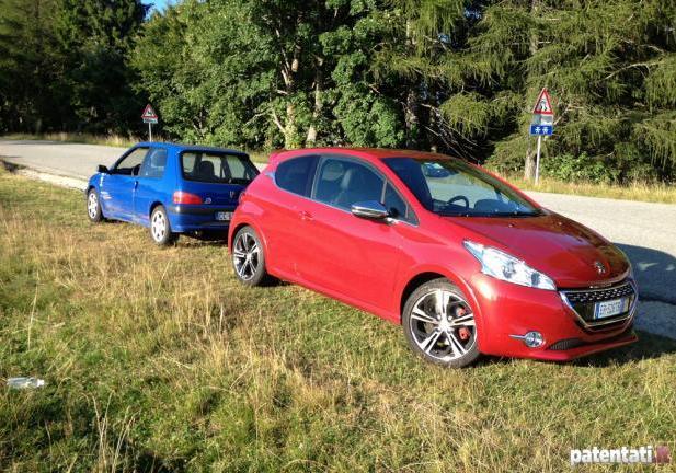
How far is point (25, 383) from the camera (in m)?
3.740
